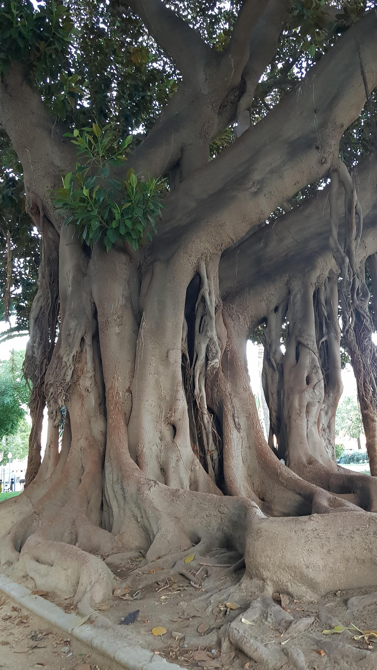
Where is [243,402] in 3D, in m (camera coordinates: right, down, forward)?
(0.63, 0.77, 5.60)

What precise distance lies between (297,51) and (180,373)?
16.3ft

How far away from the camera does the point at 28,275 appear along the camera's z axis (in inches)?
353

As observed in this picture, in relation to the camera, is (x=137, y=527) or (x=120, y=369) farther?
(x=120, y=369)

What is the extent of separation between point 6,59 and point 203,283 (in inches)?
120

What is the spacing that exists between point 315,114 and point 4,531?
499cm

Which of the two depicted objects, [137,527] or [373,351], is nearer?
[137,527]

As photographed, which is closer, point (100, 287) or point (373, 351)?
point (100, 287)

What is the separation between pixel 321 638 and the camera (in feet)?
7.22

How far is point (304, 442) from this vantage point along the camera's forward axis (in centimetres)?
586

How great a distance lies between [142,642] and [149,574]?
95 centimetres

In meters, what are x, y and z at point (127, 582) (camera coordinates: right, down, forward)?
(-0.41, 1.65, 3.24)

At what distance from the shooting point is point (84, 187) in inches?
175

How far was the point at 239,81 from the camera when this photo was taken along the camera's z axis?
18.3 feet

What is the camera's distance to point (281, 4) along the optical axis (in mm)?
5367

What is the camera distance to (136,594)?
3088 mm

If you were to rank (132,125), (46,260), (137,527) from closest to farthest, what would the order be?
(137,527), (46,260), (132,125)

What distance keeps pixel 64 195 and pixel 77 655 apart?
361cm

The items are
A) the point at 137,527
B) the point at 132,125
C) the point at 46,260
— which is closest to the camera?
the point at 137,527

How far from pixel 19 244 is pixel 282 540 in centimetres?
610

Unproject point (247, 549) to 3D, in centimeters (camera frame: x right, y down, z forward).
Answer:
(36, 130, 296)

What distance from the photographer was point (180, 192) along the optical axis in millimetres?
5395

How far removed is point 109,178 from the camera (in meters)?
5.07
